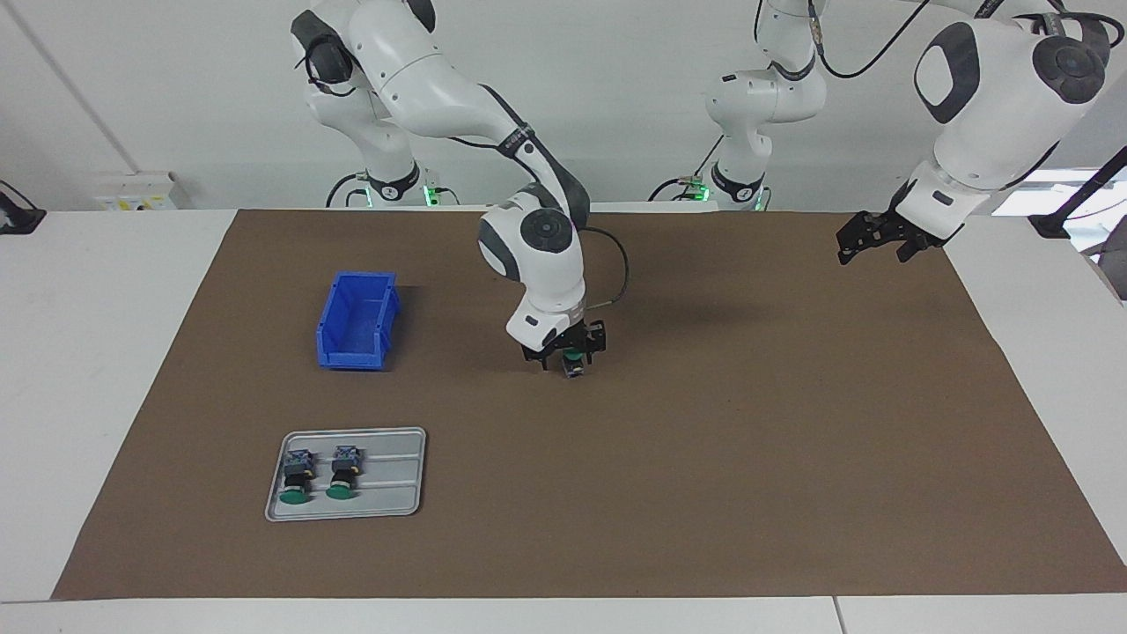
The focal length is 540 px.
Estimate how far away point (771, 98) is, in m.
1.108
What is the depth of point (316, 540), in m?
0.822
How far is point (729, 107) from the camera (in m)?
1.120
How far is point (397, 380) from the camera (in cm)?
98.1
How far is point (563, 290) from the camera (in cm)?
73.9
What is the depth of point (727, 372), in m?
1.005
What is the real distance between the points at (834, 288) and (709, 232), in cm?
28.4
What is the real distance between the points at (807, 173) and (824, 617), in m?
1.639
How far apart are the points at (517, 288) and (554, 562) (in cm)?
52.8
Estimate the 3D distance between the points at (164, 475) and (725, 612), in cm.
89.5
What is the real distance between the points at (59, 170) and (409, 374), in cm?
175.3
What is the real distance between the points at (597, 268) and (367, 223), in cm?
52.6
